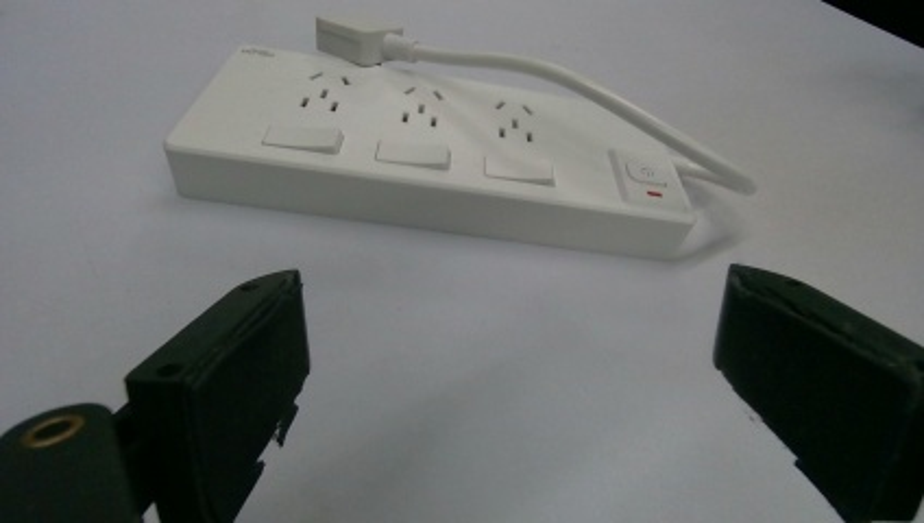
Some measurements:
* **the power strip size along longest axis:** 209 millimetres.
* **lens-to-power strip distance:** 188 millimetres.
